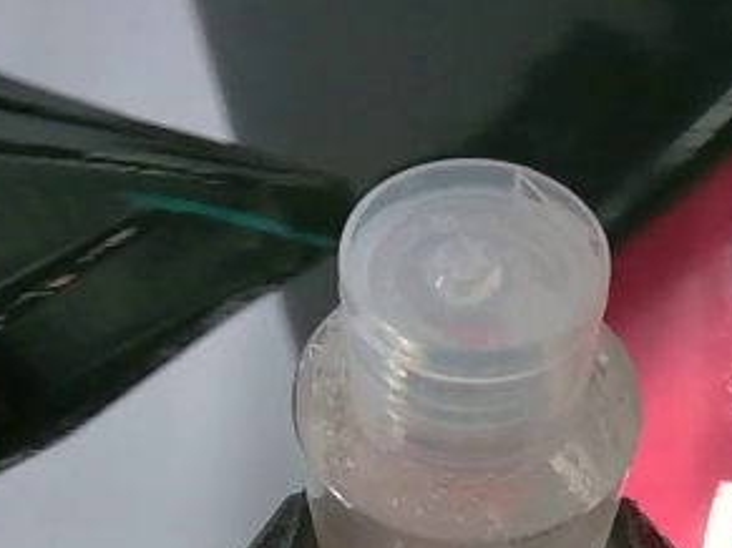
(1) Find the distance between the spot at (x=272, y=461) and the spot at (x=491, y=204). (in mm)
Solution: 605 mm
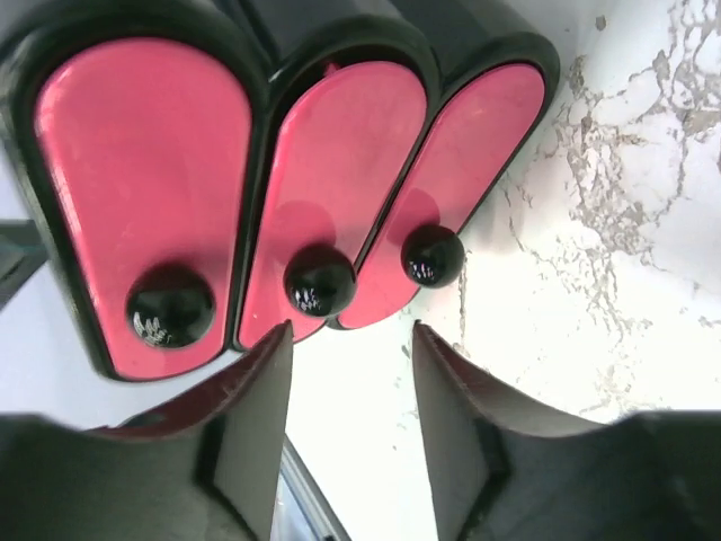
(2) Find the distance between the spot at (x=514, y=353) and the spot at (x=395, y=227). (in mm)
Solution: 90 mm
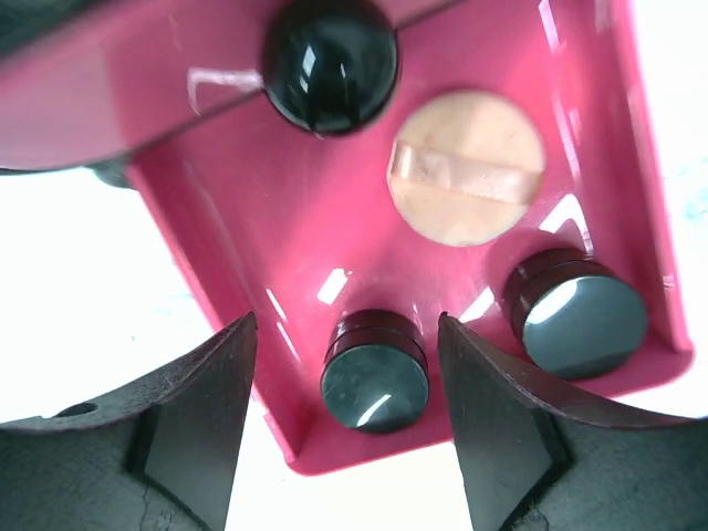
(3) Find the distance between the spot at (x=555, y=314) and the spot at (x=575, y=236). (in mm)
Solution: 41 mm
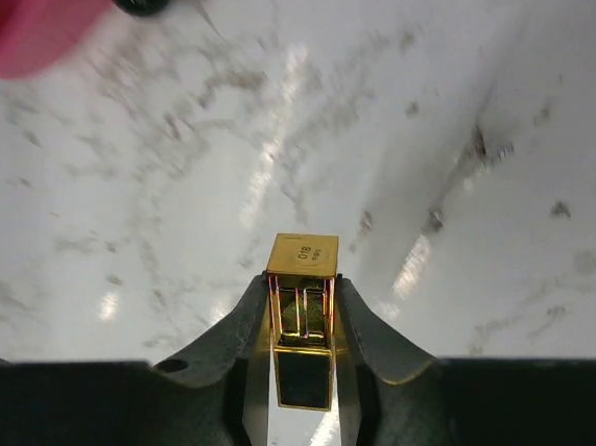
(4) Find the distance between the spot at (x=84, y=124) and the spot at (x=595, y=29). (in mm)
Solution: 262 mm
